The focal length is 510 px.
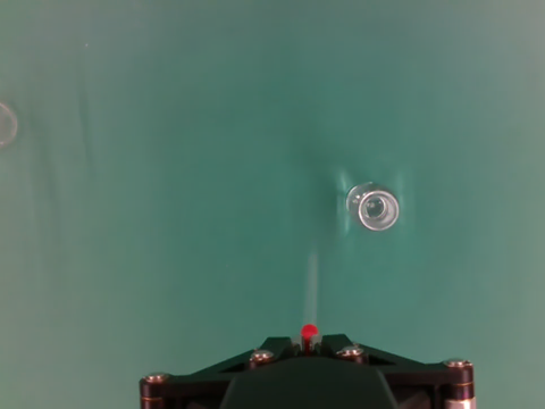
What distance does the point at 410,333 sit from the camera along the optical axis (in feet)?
1.774

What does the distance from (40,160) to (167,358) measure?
0.244 metres

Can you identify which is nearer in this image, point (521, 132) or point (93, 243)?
point (521, 132)

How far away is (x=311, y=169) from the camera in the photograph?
1.743 ft

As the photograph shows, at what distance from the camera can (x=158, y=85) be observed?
53.3cm

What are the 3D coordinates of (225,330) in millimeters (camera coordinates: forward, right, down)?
(552, -50, 134)

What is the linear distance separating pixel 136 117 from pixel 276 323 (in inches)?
10.16

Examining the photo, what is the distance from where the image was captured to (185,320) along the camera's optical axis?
55.4 centimetres

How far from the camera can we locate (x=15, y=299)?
563 mm

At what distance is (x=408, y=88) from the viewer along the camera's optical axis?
0.517 meters

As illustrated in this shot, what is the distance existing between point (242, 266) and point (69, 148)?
0.213 metres

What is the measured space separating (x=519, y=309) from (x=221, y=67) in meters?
0.402

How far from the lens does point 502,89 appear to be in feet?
1.677

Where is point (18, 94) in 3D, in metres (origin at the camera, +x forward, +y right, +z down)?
(0.543, -0.255, -0.111)

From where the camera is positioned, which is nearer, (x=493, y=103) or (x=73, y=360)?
(x=493, y=103)

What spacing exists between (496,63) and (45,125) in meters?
0.463

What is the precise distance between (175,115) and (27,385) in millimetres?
331

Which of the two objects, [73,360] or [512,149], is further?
[73,360]

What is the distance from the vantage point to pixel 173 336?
556 mm

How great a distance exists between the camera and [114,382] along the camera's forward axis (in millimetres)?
565

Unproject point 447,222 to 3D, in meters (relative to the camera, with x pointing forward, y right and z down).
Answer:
(0.527, 0.184, 0.018)
